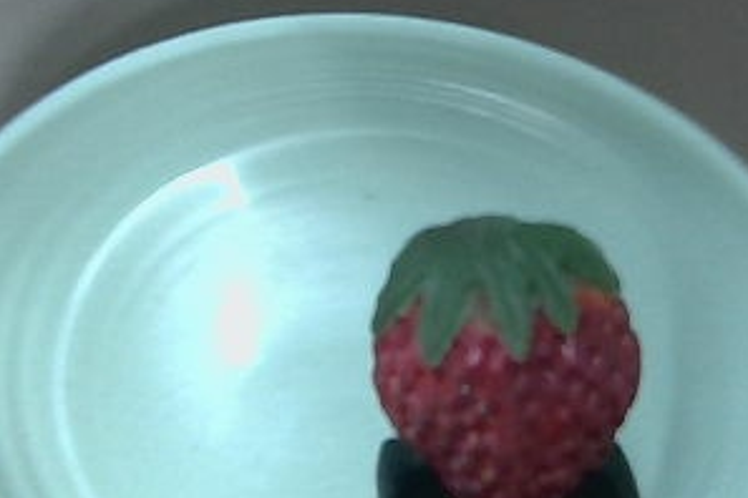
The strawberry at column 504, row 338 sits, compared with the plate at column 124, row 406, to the right in the photo.
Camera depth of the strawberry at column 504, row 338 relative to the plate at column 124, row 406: closer.
